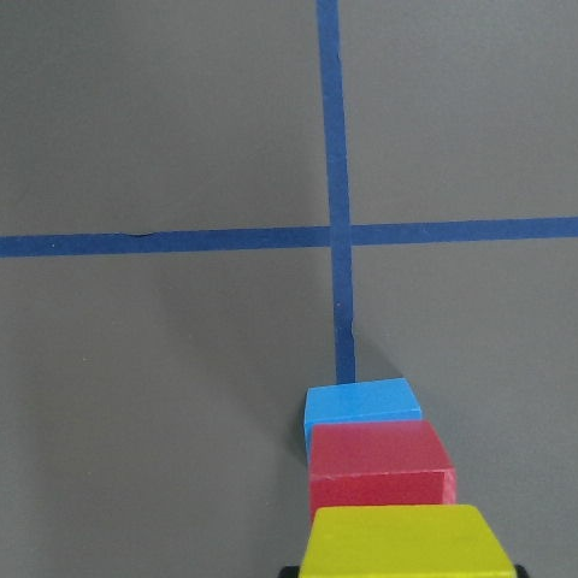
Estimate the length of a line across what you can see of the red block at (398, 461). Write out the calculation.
True span ≈ 4.9 cm
Edges: (309, 472), (448, 456)
Apparent span = sqrt((448 - 309)^2 + (472 - 456)^2) = 140 px
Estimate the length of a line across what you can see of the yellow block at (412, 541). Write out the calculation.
True span ≈ 5.0 cm
Edges: (308, 541), (497, 541)
Apparent span = 497 - 308 = 189 px
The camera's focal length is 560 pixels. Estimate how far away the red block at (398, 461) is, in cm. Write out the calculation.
Depth = focal length * true span / apparent span = 560 * 4.9 / 140 = 19.6 cm
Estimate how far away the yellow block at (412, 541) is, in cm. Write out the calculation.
Depth = focal length * true span / apparent span = 560 * 5.0 / 189 = 14.8 cm
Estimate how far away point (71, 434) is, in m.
0.278
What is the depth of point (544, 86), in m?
0.270
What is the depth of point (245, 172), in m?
0.267
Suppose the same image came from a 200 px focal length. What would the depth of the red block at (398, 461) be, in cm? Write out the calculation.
Depth = focal length * true span / apparent span = 200 * 4.9 / 140 = 7.0 cm
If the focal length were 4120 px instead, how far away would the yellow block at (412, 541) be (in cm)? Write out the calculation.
Depth = focal length * true span / apparent span = 4120 * 5.0 / 189 = 109.0 cm
